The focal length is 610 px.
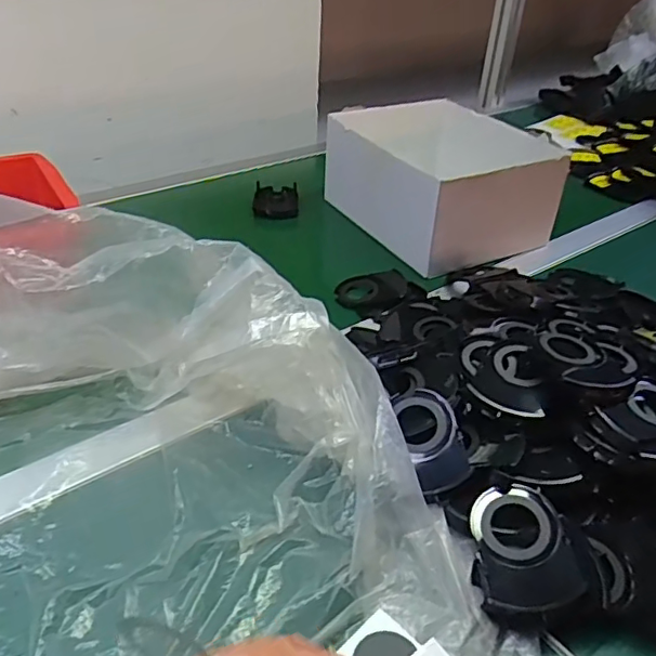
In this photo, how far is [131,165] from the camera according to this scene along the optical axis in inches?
46.23

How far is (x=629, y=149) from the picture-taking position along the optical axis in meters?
0.942

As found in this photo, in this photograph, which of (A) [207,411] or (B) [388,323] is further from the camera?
(B) [388,323]

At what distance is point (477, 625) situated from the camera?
1.159 feet

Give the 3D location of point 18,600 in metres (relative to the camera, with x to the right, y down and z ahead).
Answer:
(-0.184, 0.162, 0.362)

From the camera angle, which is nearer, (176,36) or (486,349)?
(486,349)

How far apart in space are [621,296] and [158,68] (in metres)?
0.917

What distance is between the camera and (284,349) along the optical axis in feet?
1.355

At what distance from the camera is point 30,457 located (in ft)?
1.477

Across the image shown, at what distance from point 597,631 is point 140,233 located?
1.339 feet

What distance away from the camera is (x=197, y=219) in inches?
30.39

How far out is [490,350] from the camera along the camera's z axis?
465mm

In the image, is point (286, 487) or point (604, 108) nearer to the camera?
point (286, 487)

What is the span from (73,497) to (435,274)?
1.422ft

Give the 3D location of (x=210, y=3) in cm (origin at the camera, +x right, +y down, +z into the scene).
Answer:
(-21.6, -59.6, 111.7)

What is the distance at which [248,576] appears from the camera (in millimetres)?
380

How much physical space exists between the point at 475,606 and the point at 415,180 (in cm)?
42.5

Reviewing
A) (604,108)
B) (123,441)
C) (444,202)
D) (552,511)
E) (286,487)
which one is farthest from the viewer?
(604,108)

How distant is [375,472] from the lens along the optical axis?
1.268 ft

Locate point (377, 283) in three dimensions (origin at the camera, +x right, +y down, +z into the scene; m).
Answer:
(0.052, -0.048, 0.645)

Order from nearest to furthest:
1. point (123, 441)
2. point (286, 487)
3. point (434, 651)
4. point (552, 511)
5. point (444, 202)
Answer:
point (434, 651) → point (552, 511) → point (286, 487) → point (123, 441) → point (444, 202)

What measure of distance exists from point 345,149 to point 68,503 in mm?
505

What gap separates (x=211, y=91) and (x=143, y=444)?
92.0 cm
